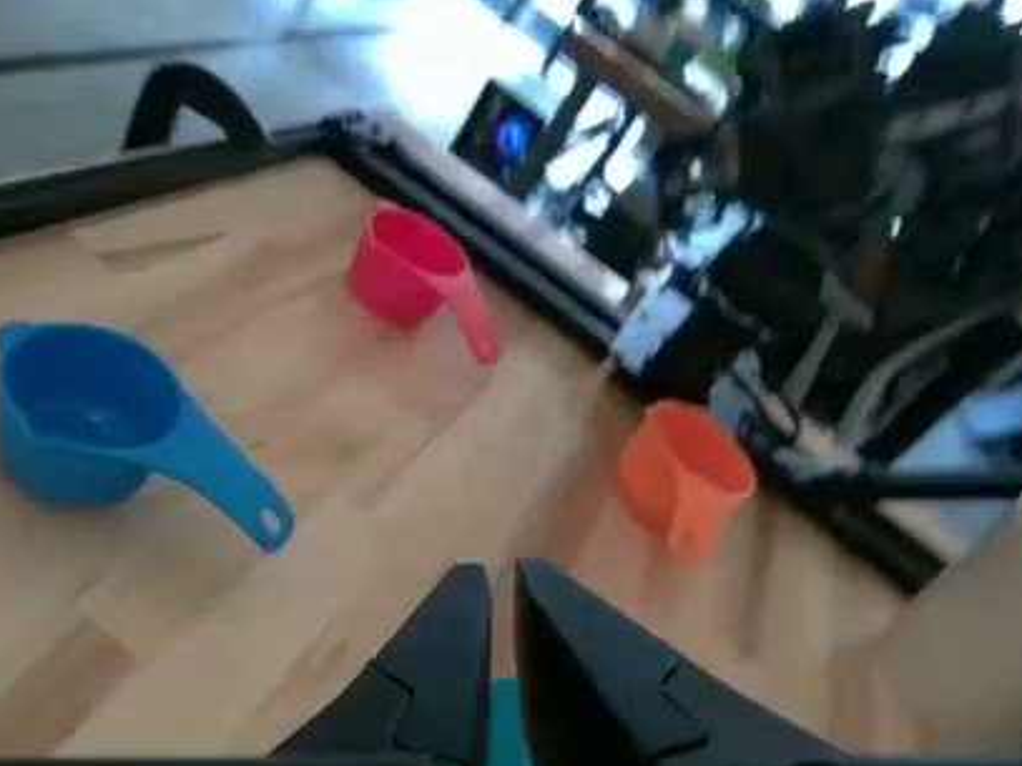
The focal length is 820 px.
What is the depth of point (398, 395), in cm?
52.9
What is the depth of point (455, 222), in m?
0.740
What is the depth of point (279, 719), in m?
0.328
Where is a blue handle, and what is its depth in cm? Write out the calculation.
Position in the image: (197, 455)
Opposite edges: (165, 434), (283, 544)
Size in the image = √((283 − 165)² + (544 − 434)²) = 161 px
True size ≈ 6.8 cm
Distance = focal length × true size / size in the image = 820 × 6.8 / 161 = 34.6 cm
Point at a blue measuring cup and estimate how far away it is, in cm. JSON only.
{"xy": [101, 423], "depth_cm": 37.3}
